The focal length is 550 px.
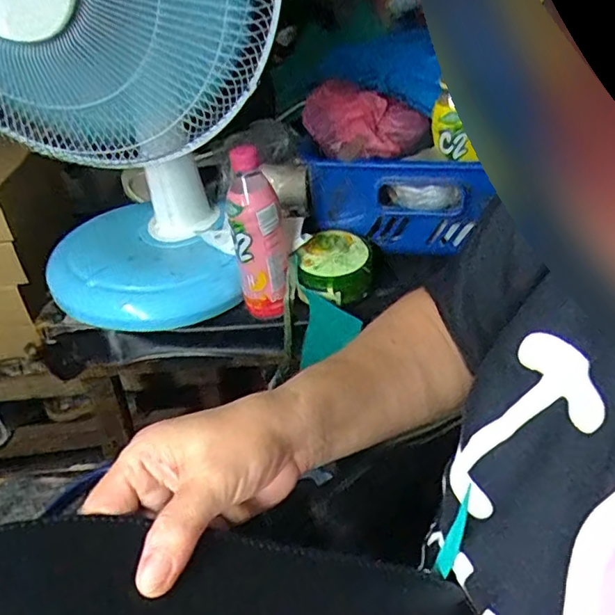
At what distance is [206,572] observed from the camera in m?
0.247

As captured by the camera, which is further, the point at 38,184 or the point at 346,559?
the point at 38,184

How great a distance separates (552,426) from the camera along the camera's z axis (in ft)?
0.734

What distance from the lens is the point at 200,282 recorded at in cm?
69.3

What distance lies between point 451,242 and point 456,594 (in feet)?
1.638

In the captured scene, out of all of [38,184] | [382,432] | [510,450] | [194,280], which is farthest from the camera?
[38,184]

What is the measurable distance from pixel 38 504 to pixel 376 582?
0.814 feet

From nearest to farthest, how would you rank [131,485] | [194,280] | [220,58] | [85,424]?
1. [131,485]
2. [220,58]
3. [194,280]
4. [85,424]

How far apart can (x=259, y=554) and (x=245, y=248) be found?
1.356ft

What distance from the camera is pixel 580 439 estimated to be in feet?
0.692

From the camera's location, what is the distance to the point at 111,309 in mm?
663

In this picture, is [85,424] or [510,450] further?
[85,424]

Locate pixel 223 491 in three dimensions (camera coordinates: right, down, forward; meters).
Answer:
(-0.039, 0.086, 0.256)

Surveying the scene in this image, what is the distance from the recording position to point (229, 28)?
476mm

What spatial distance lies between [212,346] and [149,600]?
479 millimetres

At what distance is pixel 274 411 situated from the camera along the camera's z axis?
0.290m

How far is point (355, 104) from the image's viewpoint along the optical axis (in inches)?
27.87

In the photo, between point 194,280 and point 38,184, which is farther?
point 38,184

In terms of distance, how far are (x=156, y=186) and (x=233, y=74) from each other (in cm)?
21.8

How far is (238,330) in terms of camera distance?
706mm

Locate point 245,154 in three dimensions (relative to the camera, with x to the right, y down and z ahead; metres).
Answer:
(-0.066, -0.163, 0.587)

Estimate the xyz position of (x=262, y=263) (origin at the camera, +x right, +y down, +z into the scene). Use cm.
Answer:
(-5.2, -5.1, 63.3)

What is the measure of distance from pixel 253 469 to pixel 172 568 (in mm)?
55
